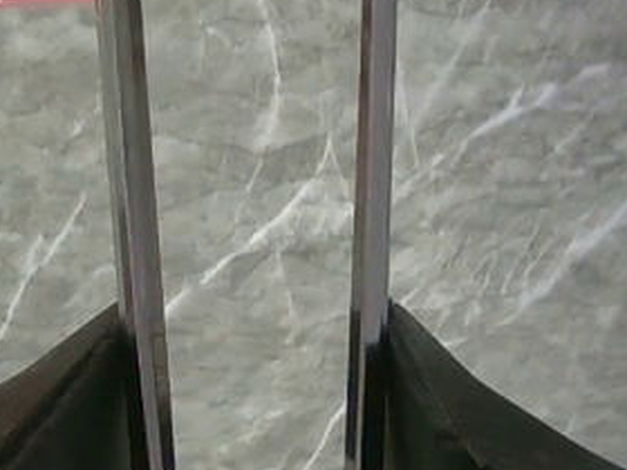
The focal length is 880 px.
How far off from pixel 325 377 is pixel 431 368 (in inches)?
8.20

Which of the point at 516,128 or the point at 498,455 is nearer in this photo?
the point at 498,455

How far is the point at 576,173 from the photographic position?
10.55 inches

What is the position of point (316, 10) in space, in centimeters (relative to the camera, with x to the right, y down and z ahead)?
(0.1, -6.0, 23.4)

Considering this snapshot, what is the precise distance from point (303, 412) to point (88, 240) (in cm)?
10.6

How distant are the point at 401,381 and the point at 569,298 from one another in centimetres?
20.2

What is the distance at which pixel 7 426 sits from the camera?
9.0 cm

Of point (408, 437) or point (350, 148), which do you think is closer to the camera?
point (408, 437)

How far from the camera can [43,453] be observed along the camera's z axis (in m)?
0.090

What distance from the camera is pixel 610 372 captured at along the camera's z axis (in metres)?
0.320

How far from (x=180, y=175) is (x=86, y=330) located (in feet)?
0.457

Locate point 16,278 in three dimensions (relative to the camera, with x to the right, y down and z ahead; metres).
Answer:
(-0.098, 0.014, 0.286)

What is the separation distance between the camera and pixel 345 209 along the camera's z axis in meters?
0.273

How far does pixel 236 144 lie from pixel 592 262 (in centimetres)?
12.3

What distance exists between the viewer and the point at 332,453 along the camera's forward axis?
0.342 metres

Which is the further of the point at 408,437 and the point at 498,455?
the point at 408,437

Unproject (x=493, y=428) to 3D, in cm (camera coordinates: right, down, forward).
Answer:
(1.9, 2.0, 9.2)

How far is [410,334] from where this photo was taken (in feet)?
0.414

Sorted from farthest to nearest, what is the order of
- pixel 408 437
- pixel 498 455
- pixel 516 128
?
pixel 516 128 → pixel 408 437 → pixel 498 455

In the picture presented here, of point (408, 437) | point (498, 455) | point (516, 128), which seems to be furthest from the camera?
point (516, 128)

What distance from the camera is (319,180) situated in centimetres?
26.6

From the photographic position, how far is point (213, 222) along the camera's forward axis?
0.275 meters
